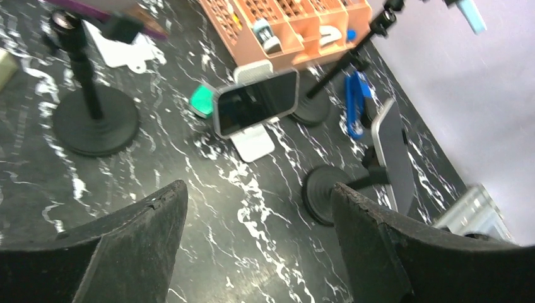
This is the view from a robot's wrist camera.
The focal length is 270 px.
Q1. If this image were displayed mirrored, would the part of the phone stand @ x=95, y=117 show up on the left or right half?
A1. Right

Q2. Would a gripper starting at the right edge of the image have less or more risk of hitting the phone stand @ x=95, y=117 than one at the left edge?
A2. Less

